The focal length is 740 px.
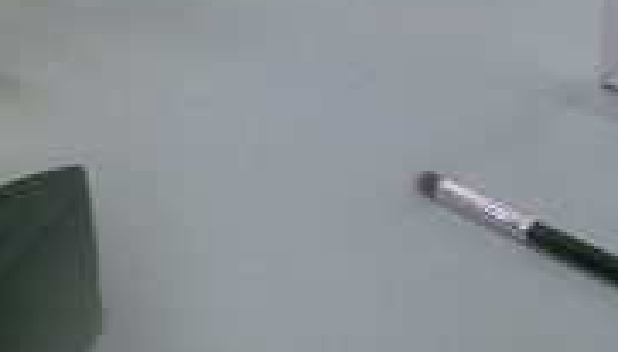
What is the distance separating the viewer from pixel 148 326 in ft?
0.799

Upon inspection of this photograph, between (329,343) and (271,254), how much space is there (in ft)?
0.154

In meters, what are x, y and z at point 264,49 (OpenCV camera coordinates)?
(-0.022, -0.067, 0.397)

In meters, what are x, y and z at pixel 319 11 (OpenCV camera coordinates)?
(0.007, -0.095, 0.427)

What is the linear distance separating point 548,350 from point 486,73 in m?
0.169

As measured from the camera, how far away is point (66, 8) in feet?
1.572

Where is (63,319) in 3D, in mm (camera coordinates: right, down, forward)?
(-25, 14, 79)

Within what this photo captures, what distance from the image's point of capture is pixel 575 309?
0.222 metres

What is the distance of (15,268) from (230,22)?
1.223 feet

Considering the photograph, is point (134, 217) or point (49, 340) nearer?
point (49, 340)

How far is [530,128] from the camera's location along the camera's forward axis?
0.304 metres

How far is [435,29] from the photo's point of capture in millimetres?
392

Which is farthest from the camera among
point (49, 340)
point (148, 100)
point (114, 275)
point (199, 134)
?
point (148, 100)

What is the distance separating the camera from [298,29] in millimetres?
413

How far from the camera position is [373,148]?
0.308 m

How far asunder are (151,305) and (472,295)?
0.342 ft

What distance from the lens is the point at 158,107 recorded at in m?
0.360

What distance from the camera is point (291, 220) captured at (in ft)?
0.906

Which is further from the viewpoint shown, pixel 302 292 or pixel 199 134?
pixel 199 134

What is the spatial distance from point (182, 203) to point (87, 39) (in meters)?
0.183

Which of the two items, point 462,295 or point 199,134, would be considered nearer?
point 462,295

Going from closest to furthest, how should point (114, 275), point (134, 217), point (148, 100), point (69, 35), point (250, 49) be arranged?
point (114, 275), point (134, 217), point (148, 100), point (250, 49), point (69, 35)

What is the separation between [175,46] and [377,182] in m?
0.175
